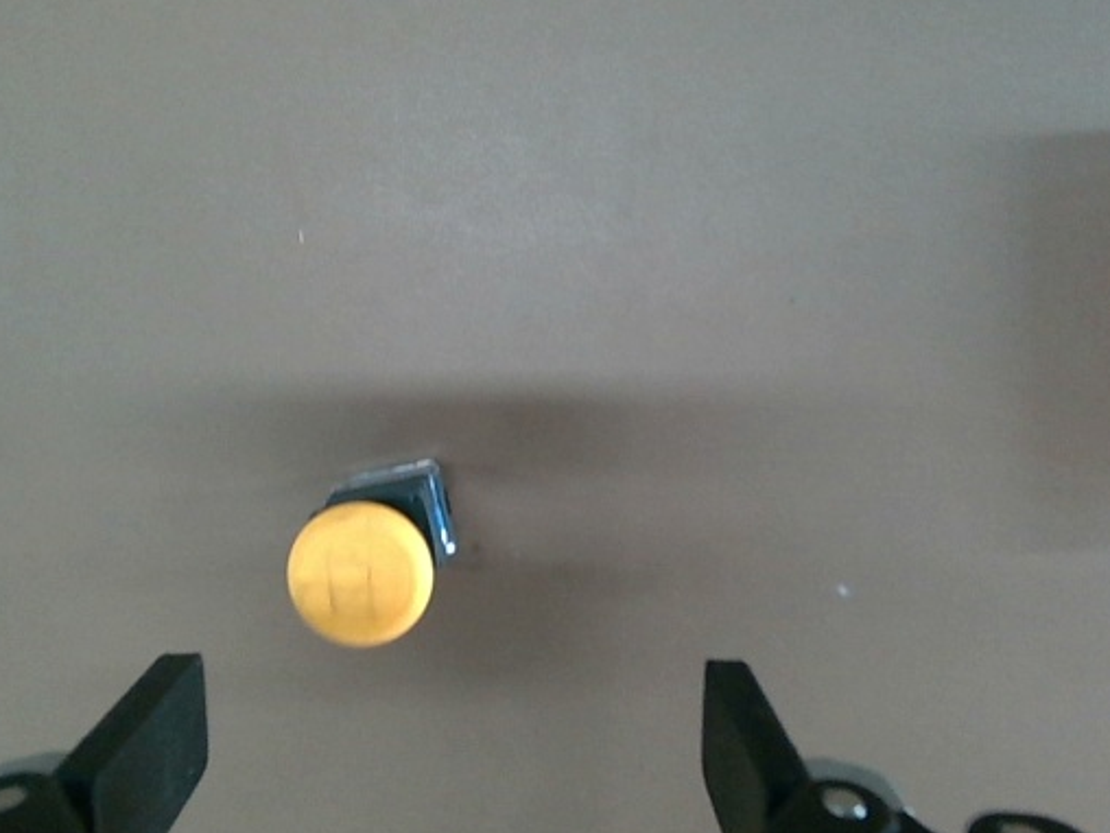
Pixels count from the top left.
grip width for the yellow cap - 0.038 meters
